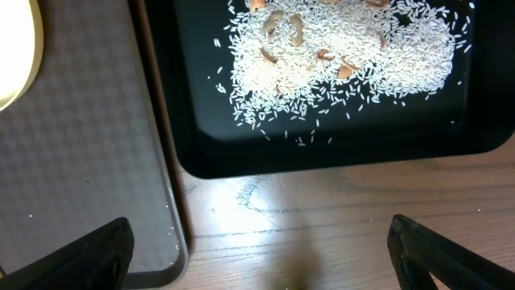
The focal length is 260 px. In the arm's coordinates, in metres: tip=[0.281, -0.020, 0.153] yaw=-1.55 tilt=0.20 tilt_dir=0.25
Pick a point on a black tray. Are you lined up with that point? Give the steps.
Black tray: at (459, 124)
Where the gripper would land: (263, 140)
Offset right in the picture ≈ 0.180 m
Offset up in the picture ≈ 0.018 m
Picture right, in the arm's axes = (cos(yaw), sin(yaw)) = (cos(-1.55), sin(-1.55)) = (0.021, -1.000)
Picture up, in the arm's axes = (-sin(yaw), cos(yaw)) = (1.000, 0.021)
Move = offset right · picture right + offset up · picture up = 0.180 · (0.021, -1.000) + 0.018 · (1.000, 0.021) = (0.022, -0.180) m
New position = tip + move = (0.281, -0.020) + (0.022, -0.180) = (0.303, -0.200) m
Length of the move = √(0.022² + (-0.180)²) = 0.181 m
Lined up (within 0.02 m)? 0.181 ≥ 0.02, so no
